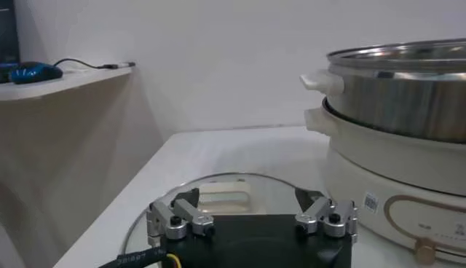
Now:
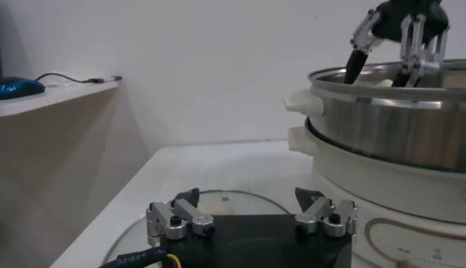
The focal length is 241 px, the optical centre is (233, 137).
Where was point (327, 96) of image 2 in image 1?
[347, 73]
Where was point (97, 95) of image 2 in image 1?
[111, 81]
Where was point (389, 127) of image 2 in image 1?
[412, 101]
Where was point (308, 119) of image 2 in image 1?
[325, 99]
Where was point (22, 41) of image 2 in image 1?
[38, 28]
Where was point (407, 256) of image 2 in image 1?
[428, 233]
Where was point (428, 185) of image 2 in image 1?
[452, 159]
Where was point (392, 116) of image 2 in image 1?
[416, 89]
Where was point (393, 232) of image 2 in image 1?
[413, 208]
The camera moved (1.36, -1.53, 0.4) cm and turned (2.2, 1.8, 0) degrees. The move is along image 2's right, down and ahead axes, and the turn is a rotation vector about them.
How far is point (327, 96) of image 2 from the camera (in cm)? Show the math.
In image 1: (347, 73)
Lens distortion: small
Without the rotation = (347, 73) rotated by (-2.2, -1.8, 0) degrees = (337, 84)
Shift in y = 84 - 96 = -12 px
Pixels from centre = 84 - 137 = -53 px
Depth = (focal length · move down - pixels from centre · move ahead) / shift = (241 · (-1.53) - (-53) · 0.4) / (-12) = (-368.73 - (-21.2)) / (-12) = -347.53 / (-12) = 29.0 cm
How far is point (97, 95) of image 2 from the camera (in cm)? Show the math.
In image 1: (111, 81)
Lens distortion: small
Without the rotation = (111, 81) rotated by (-2.2, -1.8, 0) degrees = (102, 90)
Shift in x = 102 - 97 = 5 px, too small to triangulate
Estimated depth ≈ 70.5 cm
